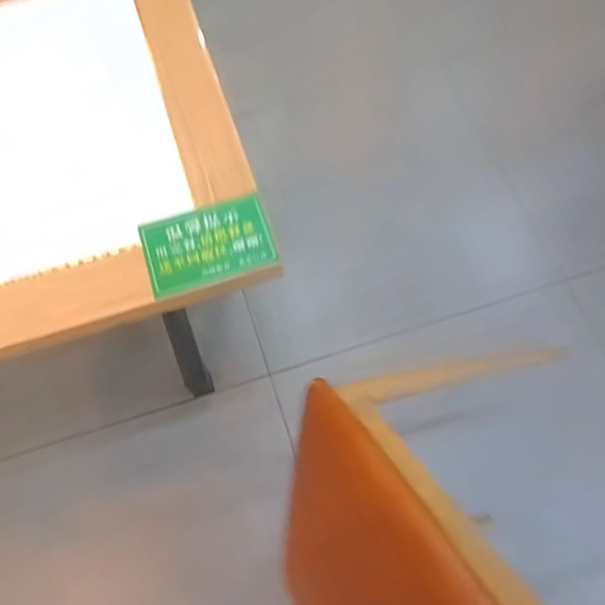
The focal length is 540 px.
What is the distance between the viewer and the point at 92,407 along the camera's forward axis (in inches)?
47.96

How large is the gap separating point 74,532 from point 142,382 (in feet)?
1.227

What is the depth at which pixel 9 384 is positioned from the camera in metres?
1.183

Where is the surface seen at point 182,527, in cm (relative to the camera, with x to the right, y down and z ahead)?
(-27.5, 51.6, 120.1)

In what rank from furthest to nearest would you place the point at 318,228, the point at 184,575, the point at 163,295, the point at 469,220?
the point at 318,228
the point at 469,220
the point at 184,575
the point at 163,295

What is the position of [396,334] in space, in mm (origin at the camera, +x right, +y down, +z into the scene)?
(369, 128, 2119)

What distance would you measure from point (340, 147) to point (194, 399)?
1182mm

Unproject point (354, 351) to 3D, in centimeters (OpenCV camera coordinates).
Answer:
(21.4, 20.6, 221.9)

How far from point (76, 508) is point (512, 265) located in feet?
4.725

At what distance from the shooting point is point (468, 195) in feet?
5.815

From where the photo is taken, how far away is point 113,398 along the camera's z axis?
4.005 ft

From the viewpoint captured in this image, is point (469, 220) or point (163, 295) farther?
point (469, 220)

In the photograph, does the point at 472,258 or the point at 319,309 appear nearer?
the point at 472,258

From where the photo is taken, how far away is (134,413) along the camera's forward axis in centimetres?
122.7

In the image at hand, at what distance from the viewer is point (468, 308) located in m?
1.929

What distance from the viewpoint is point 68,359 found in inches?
47.50

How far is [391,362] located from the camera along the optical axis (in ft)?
7.089

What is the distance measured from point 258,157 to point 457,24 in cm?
84.0

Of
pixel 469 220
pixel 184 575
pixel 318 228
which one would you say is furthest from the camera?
pixel 318 228

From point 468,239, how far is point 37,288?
1458 millimetres

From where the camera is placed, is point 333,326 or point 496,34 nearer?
point 496,34

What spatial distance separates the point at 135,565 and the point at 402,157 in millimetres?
1498

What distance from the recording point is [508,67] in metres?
1.594
